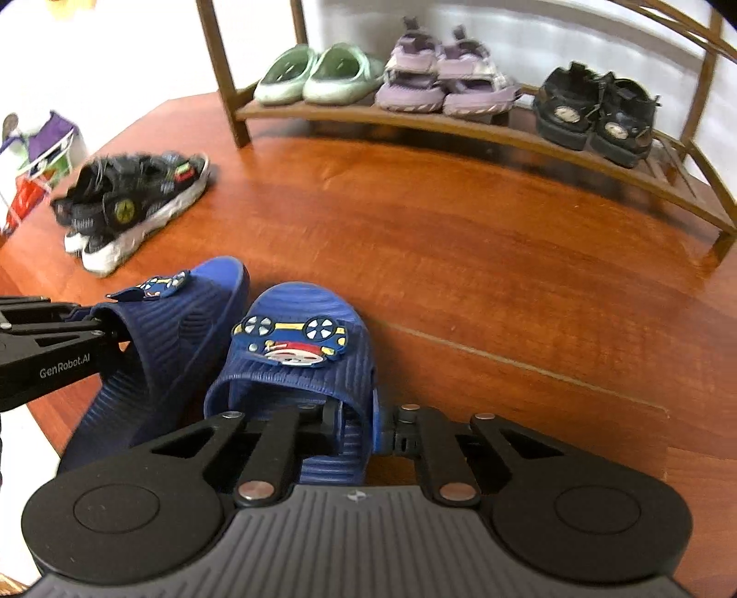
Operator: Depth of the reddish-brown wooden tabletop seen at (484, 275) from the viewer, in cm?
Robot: 25.9 centimetres
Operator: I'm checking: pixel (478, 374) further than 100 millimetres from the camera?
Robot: yes
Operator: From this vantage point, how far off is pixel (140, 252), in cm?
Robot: 31.6 centimetres
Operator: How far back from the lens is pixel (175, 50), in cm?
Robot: 58.3 centimetres
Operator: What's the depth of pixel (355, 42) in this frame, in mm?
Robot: 481 millimetres
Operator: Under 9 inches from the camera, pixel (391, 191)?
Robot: no
